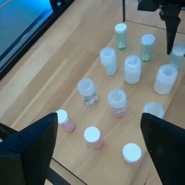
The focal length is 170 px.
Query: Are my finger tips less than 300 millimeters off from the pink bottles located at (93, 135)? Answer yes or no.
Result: yes
